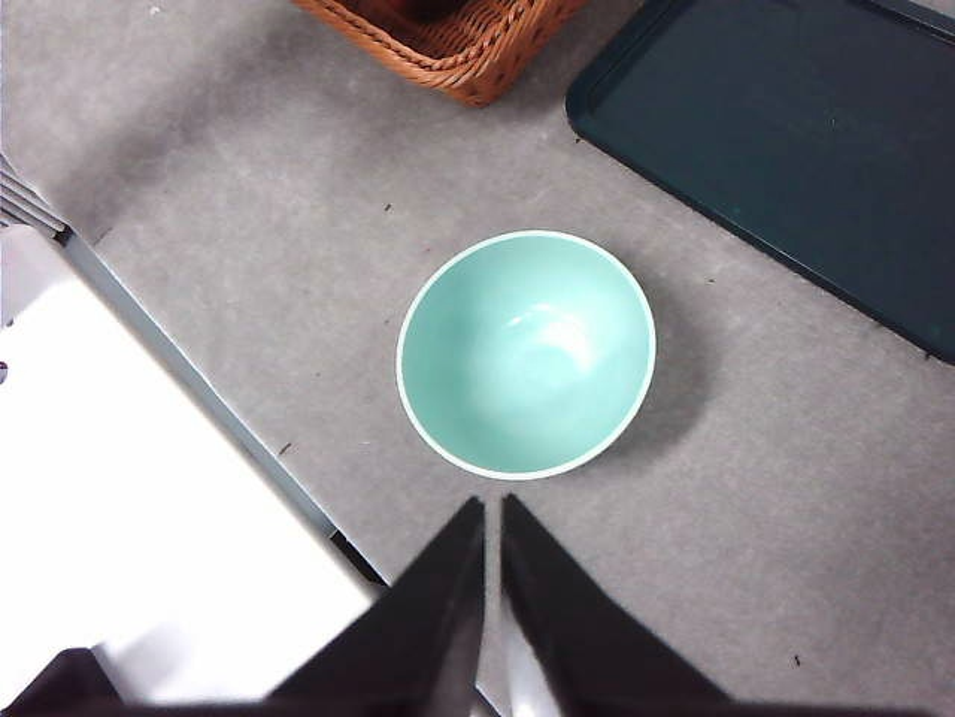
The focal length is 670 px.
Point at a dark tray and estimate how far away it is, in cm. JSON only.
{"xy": [794, 118], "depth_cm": 36.5}
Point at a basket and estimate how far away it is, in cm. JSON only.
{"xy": [472, 53], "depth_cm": 36.0}
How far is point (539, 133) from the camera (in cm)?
40.8
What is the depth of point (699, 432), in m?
0.33
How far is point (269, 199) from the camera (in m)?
0.44
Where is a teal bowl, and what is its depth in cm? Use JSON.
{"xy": [528, 339], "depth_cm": 35.8}
